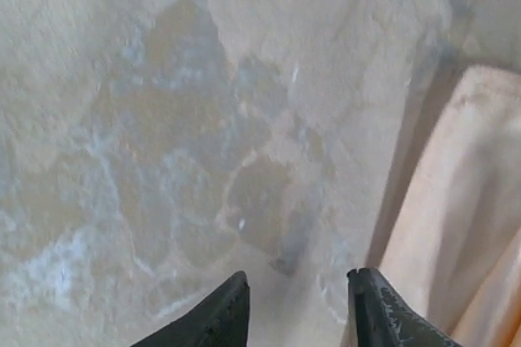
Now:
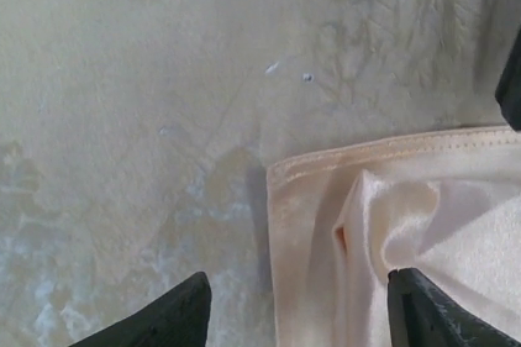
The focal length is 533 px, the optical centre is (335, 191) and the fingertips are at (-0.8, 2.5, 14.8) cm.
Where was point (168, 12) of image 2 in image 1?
out of view
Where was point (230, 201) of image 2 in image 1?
[176, 66]
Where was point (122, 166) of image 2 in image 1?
[36, 25]
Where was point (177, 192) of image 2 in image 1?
[110, 56]
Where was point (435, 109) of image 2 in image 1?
out of view
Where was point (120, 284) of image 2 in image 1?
[48, 172]
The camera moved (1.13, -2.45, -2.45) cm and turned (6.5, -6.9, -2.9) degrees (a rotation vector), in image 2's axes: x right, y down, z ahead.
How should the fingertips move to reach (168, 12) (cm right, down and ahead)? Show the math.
Match in image 1: out of view, so can't triangulate
Estimated depth ~ 19.0 cm
Right of the camera = (x - centre x) * depth / focal length = (168 - 335) * 19.0 / 533 = -6.0 cm
Down from the camera = (y - centre y) * depth / focal length = (12 - 191) * 19.0 / 533 = -6.4 cm
From the fingertips = (right, down, depth) - fingertips = (-6.0, -6.4, 19.0) - (-0.8, 2.5, 14.8) = (-5.2, -8.9, 4.2) cm
Would closing now pinch that exact spot? no
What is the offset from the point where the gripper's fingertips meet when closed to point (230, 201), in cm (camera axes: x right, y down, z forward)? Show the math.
Match in image 1: (176, 66)
Lens distortion: small
Corrected for the turn = (176, 66) rotated by (-6.5, 6.9, 2.9) degrees = (251, 125)
Disparity in y = 125 - 201 = -76 px
Pixels from centre = 125 - 191 = -66 px
Depth = (focal length * move down - pixels from centre * move ahead) / disparity = (533 * (-2.45) - (-66) * (-2.45)) / (-76) = (-1305.85 - 161.7) / (-76) = -1467.55 / (-76) = 19.3 cm
Right of the camera = (x - centre x) * depth / focal length = (230 - 335) * 19.3 / 533 = -3.8 cm
Down from the camera = (y - centre y) * depth / focal length = (201 - 191) * 19.3 / 533 = 0.4 cm
From the fingertips = (right, down, depth) - fingertips = (-3.8, 0.4, 19.3) - (-0.8, 2.5, 14.8) = (-3.0, -2.1, 4.5) cm
Would closing now pinch that exact spot? no
